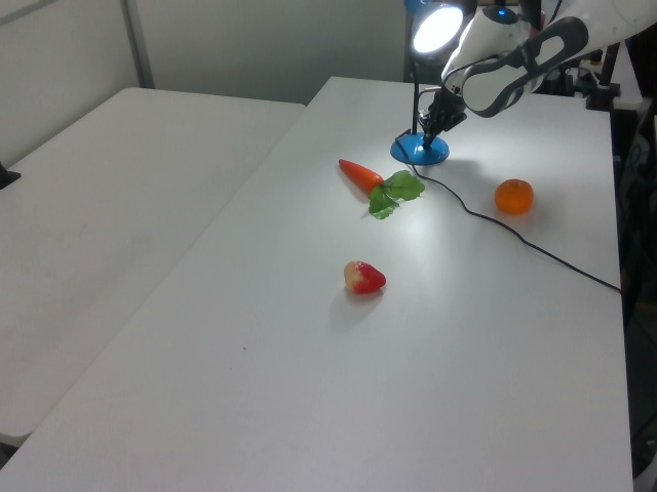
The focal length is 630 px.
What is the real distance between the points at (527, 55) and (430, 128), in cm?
37.5
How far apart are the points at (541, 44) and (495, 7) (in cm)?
19.1
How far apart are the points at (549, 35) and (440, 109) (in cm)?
34.0
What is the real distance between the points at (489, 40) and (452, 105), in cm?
17.2
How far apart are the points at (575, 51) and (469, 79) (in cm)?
19.1
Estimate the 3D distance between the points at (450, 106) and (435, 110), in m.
0.039
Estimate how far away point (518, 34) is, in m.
1.157
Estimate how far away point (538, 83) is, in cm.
118.3
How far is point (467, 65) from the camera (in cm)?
122.0
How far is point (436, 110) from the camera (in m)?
1.339
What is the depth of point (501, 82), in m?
1.093
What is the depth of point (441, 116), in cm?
135.3
